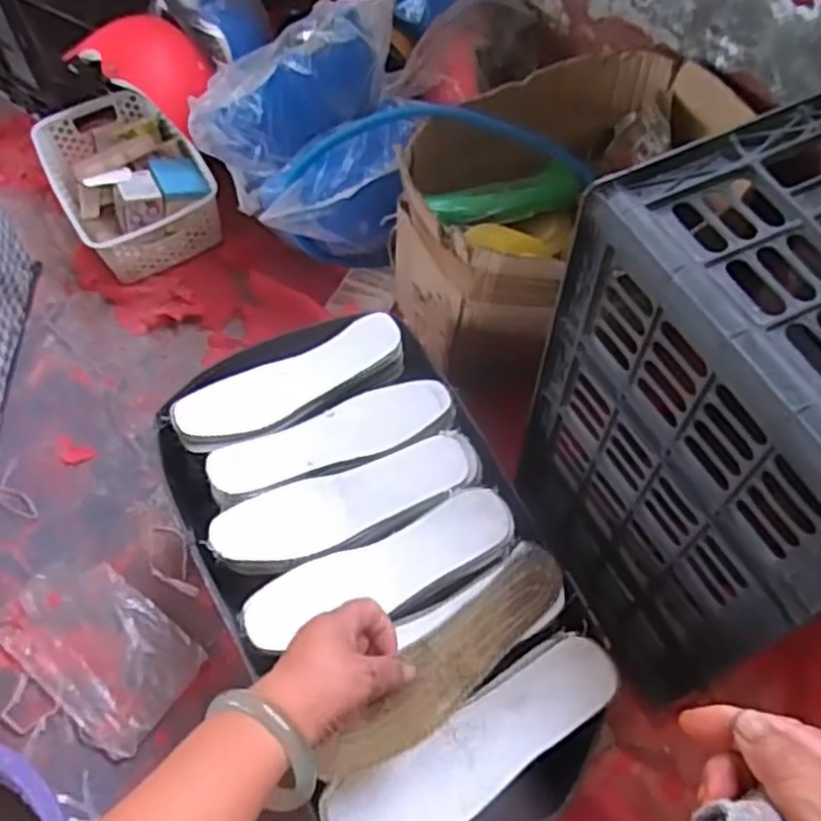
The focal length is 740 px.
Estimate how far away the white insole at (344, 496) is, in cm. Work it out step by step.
Opposite edges: (211, 552), (479, 463)
Real span ~ 24.8 cm
Span in pixels = sqrt((479 - 211)**2 + (552 - 463)**2) = 282 px
Depth = focal length * real span / span in pixels = 740 * 24.8 / 282 = 65.1 cm
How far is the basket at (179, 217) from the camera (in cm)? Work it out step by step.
Opposite edges: (88, 100), (172, 267)
Real span ~ 27.1 cm
Span in pixels = sqrt((172 - 88)**2 + (267 - 100)**2) = 187 px
Depth = focal length * real span / span in pixels = 740 * 27.1 / 187 = 107.2 cm
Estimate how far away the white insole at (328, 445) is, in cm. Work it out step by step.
Opposite edges: (209, 484), (450, 396)
Real span ~ 23.8 cm
Span in pixels = sqrt((450 - 209)**2 + (484 - 396)**2) = 257 px
Depth = focal length * real span / span in pixels = 740 * 23.8 / 257 = 68.5 cm
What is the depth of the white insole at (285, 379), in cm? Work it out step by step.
Opposite edges: (178, 434), (401, 335)
Real span ~ 23.5 cm
Span in pixels = sqrt((401 - 178)**2 + (434 - 335)**2) = 244 px
Depth = focal length * real span / span in pixels = 740 * 23.5 / 244 = 71.3 cm
